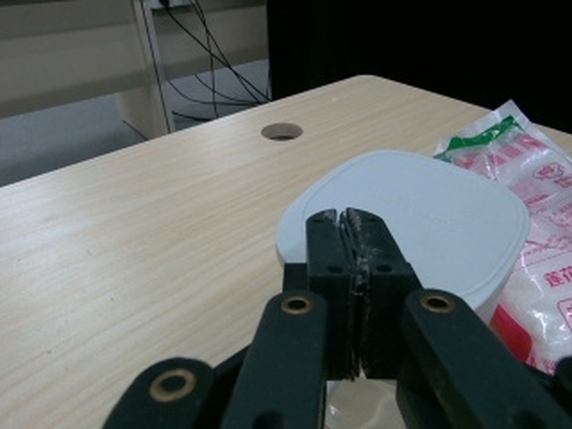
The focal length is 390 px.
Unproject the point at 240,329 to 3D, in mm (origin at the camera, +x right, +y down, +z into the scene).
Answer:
(-31, 80, 272)

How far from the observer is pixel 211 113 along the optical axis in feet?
5.570

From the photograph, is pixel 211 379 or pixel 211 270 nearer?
pixel 211 379

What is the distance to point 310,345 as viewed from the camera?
61mm

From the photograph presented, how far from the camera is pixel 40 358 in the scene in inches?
12.00

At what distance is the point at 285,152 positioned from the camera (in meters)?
0.474

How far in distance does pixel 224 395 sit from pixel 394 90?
548 millimetres

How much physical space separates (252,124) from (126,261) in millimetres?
286

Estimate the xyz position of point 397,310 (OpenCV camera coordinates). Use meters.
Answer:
(0.023, 0.020, 0.078)

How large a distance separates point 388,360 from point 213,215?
1.105 feet

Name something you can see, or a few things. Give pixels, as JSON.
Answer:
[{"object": "lid", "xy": [433, 204]}]

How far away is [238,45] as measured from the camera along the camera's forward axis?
167.3 cm

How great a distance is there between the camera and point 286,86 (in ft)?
4.848

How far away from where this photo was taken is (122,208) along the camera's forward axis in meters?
0.469

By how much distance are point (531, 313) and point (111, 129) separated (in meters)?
1.594

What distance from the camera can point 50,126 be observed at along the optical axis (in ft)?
4.772

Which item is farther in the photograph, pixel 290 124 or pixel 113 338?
pixel 290 124
